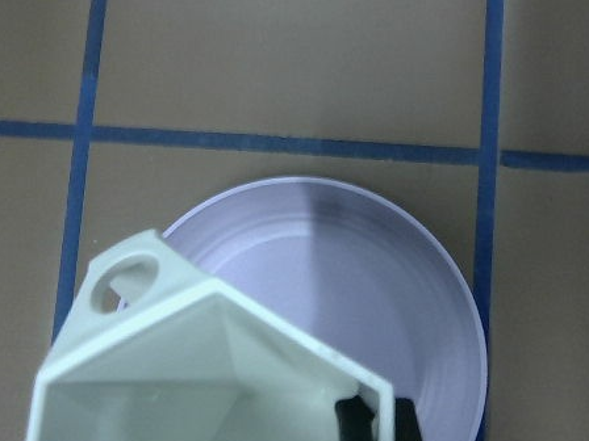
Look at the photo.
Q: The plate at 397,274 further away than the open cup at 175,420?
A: yes
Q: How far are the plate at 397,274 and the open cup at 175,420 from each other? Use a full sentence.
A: The direct distance between the plate at 397,274 and the open cup at 175,420 works out to 17.2cm.
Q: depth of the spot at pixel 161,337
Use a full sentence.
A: Along the camera's viewing axis, the spot at pixel 161,337 is 17.8cm out.
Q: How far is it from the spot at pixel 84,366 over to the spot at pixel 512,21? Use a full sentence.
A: distance from the spot at pixel 84,366 to the spot at pixel 512,21 is roughly 29.5cm
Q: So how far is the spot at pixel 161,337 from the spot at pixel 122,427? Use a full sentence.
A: The distance separating the spot at pixel 161,337 and the spot at pixel 122,427 is roughly 2.6cm.
